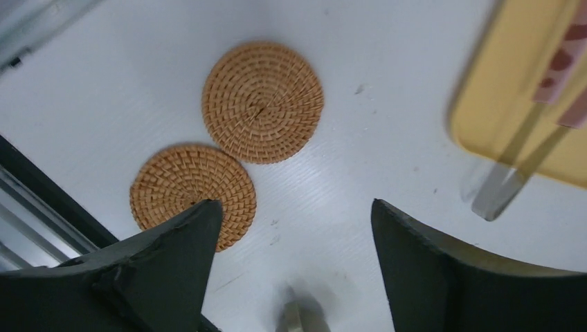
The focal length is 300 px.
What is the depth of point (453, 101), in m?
0.274
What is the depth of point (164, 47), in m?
0.225
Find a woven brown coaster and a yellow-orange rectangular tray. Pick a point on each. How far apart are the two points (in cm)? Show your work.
Woven brown coaster: at (262, 95), depth ≈ 24.4 cm
Yellow-orange rectangular tray: at (494, 103), depth ≈ 28.0 cm
Offset across the image ≈ 21.4 cm
Depth offset = 28.0 - 24.4 = 3.6 cm
Straight-line distance = sqrt(offset across the image^2 + depth offset^2) = sqrt(21.4^2 + 3.6^2) = 21.7 cm
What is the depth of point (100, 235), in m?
0.272
